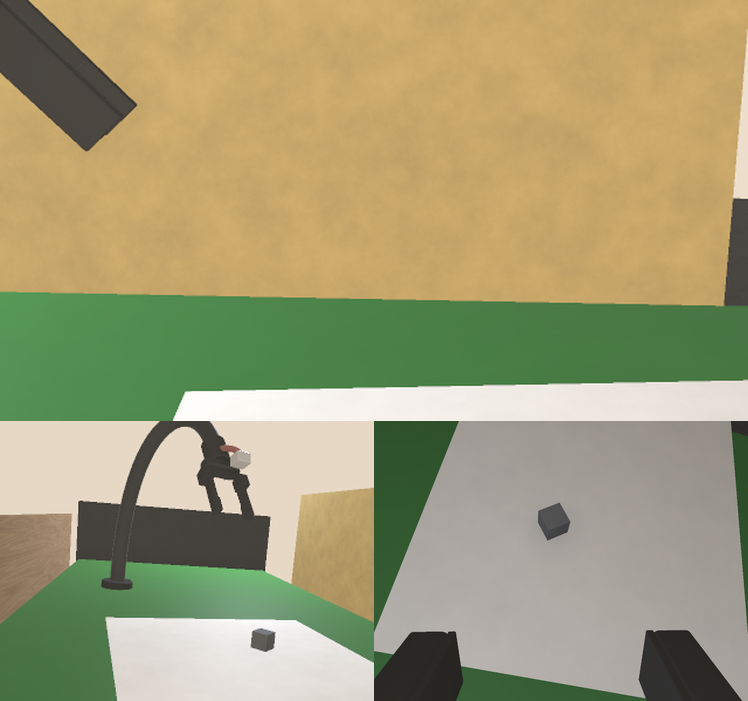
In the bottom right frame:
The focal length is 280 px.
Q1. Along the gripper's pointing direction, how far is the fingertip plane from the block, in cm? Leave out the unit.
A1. 26.0

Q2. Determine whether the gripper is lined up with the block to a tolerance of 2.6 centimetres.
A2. yes

